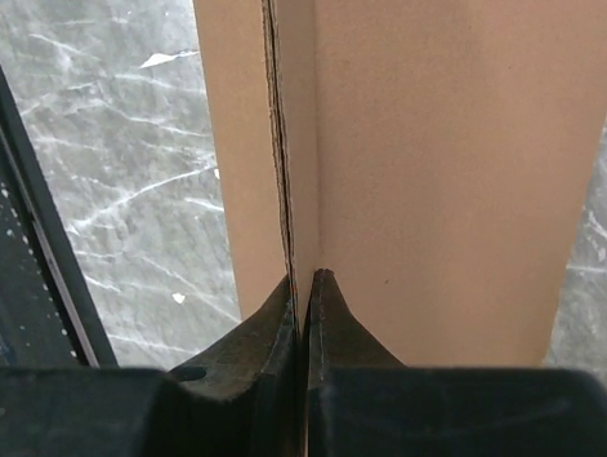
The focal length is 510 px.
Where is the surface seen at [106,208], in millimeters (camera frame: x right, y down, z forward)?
(-149, -15, 389)

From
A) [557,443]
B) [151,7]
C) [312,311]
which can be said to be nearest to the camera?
[557,443]

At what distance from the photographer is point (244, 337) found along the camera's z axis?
0.305ft

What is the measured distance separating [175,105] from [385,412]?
13.83 inches

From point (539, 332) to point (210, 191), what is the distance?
9.99 inches

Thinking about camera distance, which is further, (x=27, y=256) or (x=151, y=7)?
(x=27, y=256)

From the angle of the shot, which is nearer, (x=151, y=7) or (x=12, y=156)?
(x=151, y=7)

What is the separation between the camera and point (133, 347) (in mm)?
426

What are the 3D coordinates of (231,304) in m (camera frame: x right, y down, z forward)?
(-0.056, 0.058, 0.399)

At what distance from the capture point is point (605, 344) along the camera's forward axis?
365 mm

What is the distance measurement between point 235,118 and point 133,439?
14.0 cm

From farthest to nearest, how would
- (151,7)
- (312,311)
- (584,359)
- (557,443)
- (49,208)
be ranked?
(49,208), (584,359), (151,7), (312,311), (557,443)

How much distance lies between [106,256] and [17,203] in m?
0.079

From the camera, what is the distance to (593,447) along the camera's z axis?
0.030 m

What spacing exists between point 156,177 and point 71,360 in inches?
7.22

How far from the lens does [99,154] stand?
37.6 centimetres

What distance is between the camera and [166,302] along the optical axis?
407 millimetres

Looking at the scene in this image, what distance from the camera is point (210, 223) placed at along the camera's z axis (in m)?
0.380

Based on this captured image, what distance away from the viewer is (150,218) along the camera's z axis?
15.21 inches

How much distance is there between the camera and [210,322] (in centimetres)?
40.7

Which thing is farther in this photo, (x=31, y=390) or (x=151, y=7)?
(x=151, y=7)

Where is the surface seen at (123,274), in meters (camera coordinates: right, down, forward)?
(-0.141, 0.036, 0.405)

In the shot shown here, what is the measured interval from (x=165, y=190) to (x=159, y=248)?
47 mm
